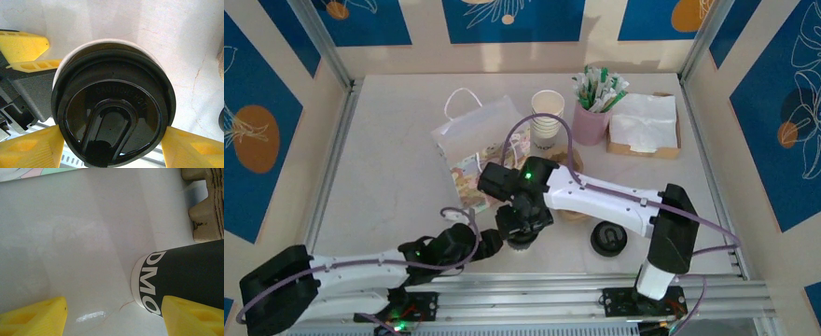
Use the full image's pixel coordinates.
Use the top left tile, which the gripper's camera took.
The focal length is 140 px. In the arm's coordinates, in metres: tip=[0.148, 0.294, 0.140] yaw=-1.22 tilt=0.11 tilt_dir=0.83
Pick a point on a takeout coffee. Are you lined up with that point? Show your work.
Takeout coffee: pixel (113, 105)
Where the gripper would land: (113, 133)
Error right in the image ≈ 0.001 m
Error up in the image ≈ 0.025 m
Image right, in the arm's axes = (cos(yaw), sin(yaw)) = (cos(-1.22), sin(-1.22)) = (0.344, -0.939)
Image up, in the arm's axes = (-sin(yaw), cos(yaw)) = (0.939, 0.344)
Move = error right · image right + error up · image up = 0.001 · (0.344, -0.939) + 0.025 · (0.939, 0.344) = (0.024, 0.008) m
New position = tip + move = (0.148, 0.294) + (0.024, 0.008) = (0.172, 0.302) m
Length of the move = √(0.024² + 0.008²) = 0.025 m
Lined up (within 0.02 m)? 0.025 ≥ 0.02, so no
